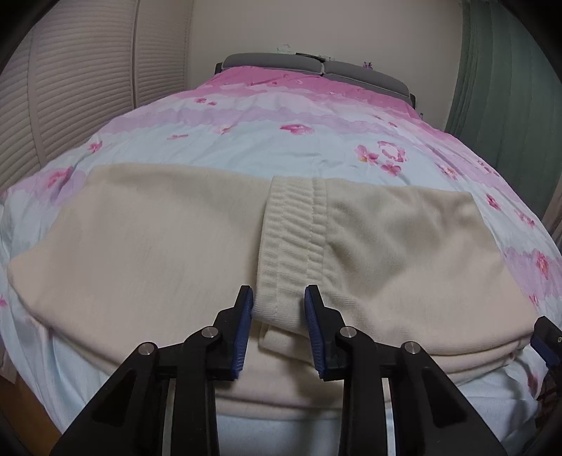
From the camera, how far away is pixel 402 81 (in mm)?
1503

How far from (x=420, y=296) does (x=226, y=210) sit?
0.19m

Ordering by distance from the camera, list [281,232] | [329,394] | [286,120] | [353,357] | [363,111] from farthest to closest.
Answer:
1. [363,111]
2. [286,120]
3. [281,232]
4. [329,394]
5. [353,357]

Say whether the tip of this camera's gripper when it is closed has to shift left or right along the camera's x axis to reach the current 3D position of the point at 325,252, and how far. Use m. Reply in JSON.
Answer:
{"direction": "right", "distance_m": 0.034}

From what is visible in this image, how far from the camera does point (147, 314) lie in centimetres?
11.0

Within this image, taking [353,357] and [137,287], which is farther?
[137,287]

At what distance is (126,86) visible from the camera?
93.3 centimetres

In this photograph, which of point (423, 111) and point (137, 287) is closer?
point (137, 287)

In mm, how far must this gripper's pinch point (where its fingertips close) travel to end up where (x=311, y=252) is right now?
38

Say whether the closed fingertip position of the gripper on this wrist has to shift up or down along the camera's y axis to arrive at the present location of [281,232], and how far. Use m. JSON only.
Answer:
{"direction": "up", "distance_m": 0.039}

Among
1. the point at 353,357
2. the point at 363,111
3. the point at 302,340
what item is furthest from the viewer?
the point at 363,111

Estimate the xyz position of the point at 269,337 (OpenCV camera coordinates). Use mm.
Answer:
(-5, 55, 110)

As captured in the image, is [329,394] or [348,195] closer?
[329,394]

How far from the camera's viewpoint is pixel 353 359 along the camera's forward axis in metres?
0.06

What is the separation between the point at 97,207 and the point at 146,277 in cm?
14.5

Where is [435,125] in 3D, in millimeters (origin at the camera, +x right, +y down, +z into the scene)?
(1798, -1296, 1724)

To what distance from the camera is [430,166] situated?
35.0 cm

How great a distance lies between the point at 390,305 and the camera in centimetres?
14.1

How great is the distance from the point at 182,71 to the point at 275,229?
7.992ft

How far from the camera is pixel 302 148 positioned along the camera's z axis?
0.33 meters

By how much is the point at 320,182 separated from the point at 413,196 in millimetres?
107

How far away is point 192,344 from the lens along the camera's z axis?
69 millimetres

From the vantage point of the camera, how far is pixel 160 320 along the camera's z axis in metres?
0.11

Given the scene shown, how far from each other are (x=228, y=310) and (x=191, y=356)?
3.2cm

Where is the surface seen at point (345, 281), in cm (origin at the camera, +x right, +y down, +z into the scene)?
(4.8, 3.1, 14.6)

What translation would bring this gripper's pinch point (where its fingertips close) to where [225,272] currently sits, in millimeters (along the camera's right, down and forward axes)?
(-37, -11, 18)

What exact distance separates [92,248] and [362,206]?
0.24m
